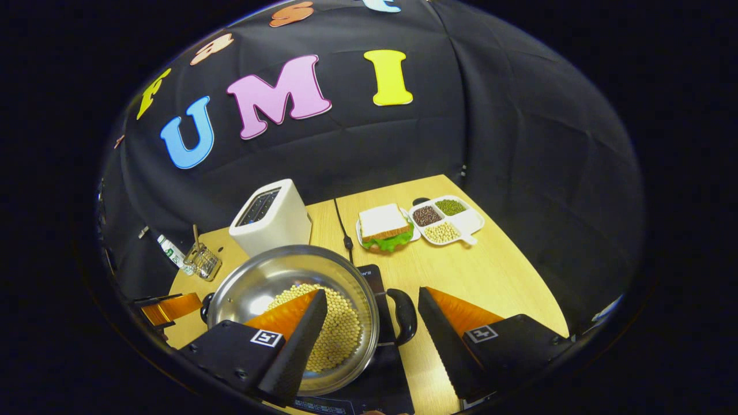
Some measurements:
### If you stretched a string from the divided tray at x=447, y=220 straight to the spot at pixel x=511, y=168, how long would it be? No need to be exact. Reply in plain English.
Close to 52 centimeters.

### What's the range from the camera to the sandwich at x=383, y=227? No need to be exact. Reply in plain English.
38 centimeters.

### What's the range from the camera to the divided tray at x=447, y=220? No need to be exact. Reply in plain English.
39 centimeters, roughly.

### Can you tell how far the spot at pixel x=242, y=287 is from the camera? No need to be exact. Reply in plain English.
24 centimeters.

